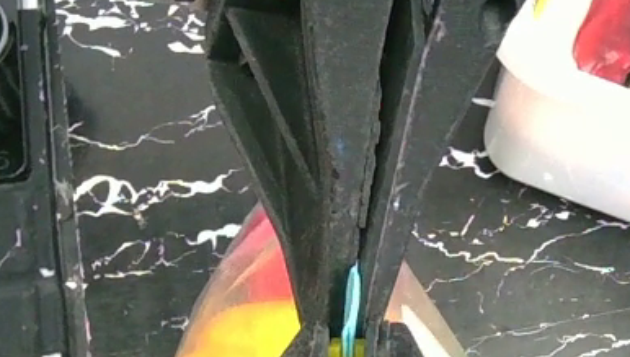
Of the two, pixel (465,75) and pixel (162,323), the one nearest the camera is pixel (465,75).
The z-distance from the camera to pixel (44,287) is 42.5 cm.
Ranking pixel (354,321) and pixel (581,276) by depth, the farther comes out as pixel (581,276).
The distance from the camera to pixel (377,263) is 14.8 cm.
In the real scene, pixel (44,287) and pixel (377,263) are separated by 32.8 cm, point to point.
